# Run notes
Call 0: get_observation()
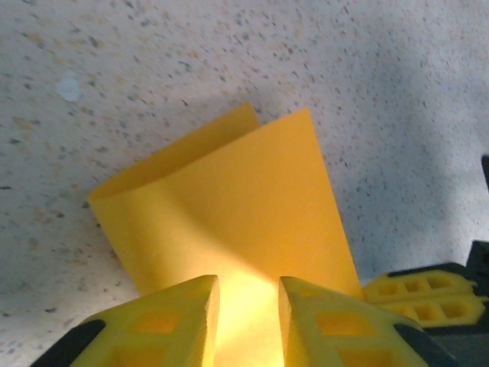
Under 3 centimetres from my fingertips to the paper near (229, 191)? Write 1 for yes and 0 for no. 0
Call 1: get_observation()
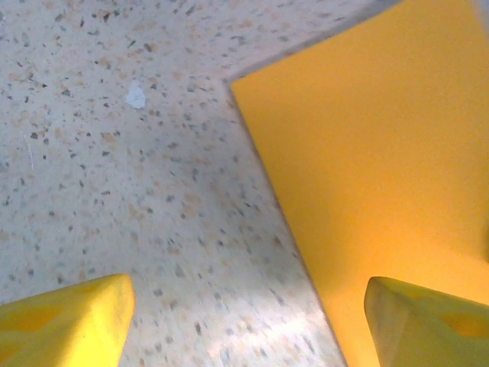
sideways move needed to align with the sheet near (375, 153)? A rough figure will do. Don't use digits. five centimetres right
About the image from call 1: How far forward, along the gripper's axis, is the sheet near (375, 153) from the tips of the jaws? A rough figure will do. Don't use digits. five centimetres
